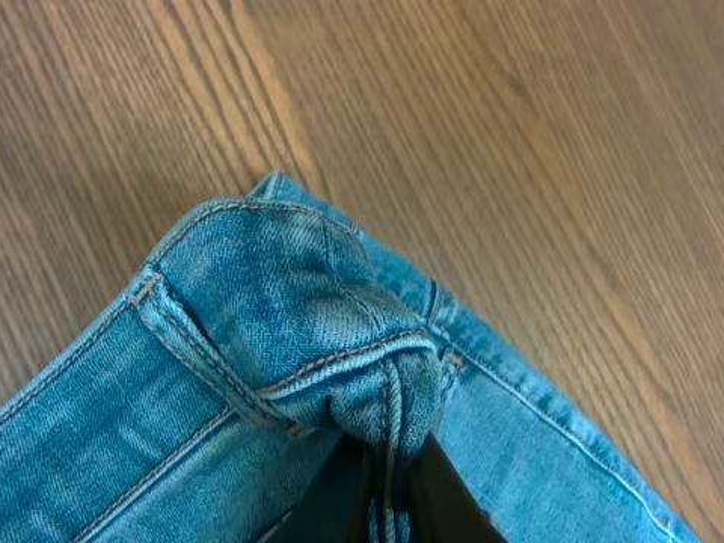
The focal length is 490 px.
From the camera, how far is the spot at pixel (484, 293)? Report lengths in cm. About 23.0 cm.
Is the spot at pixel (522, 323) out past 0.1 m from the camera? Yes.
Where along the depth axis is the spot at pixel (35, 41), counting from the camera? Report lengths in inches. About 7.6 in.
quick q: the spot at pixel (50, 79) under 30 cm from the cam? Yes.
